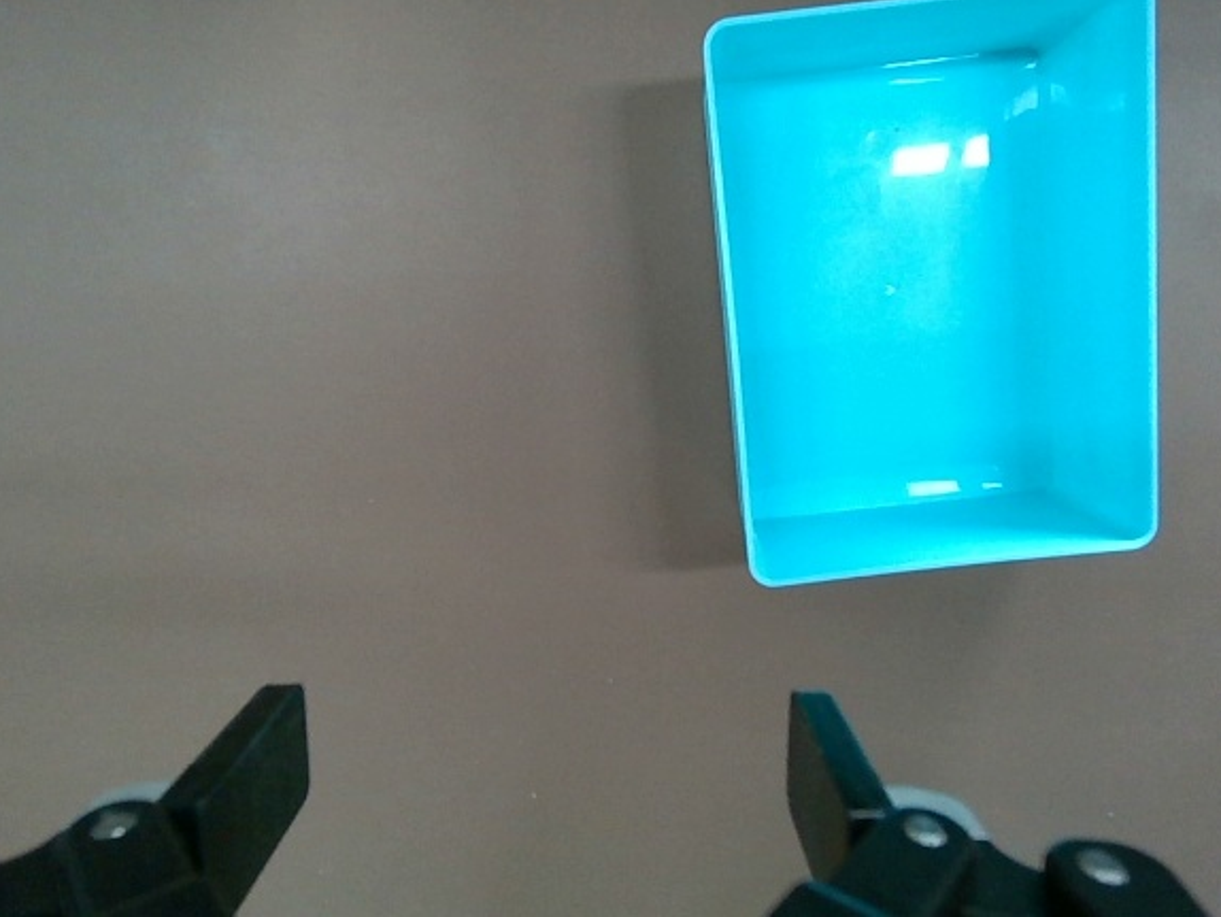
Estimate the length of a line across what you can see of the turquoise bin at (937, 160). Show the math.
Actual span ≈ 24.9 cm
Edges: (725, 298), (1153, 261)
Span in pixels = sqrt((1153 - 725)^2 + (298 - 261)^2) = 430 px
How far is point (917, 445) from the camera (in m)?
0.575
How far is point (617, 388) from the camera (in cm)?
57.3
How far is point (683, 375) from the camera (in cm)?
57.1
